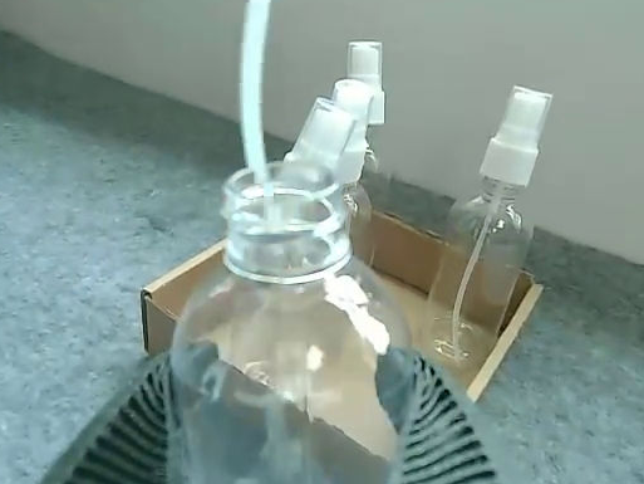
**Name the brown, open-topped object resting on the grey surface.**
It is a shallow cardboard box.

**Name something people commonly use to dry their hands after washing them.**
A towel

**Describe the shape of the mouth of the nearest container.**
Round, like a ring

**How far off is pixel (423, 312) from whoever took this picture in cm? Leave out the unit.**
34.4

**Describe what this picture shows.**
A gripper holds a clear, uncapped bottle with a thin tube at its open neck, while clear spray bottles with white tops stand behind it by a cardboard box on a grey surface.

